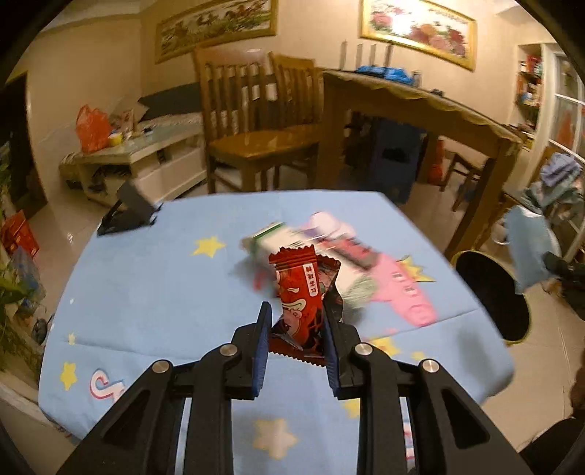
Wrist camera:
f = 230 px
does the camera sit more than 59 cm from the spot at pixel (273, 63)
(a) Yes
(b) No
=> (a) Yes
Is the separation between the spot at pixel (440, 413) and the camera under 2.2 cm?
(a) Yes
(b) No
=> (b) No
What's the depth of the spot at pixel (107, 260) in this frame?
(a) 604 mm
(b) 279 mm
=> (b) 279 mm
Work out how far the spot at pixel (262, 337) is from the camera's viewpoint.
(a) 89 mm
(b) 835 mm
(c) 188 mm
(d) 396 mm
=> (a) 89 mm
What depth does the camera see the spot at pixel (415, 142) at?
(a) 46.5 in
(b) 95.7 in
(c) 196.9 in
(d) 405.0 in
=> (a) 46.5 in
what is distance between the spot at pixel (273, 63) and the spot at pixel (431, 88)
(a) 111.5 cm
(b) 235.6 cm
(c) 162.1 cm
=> (c) 162.1 cm
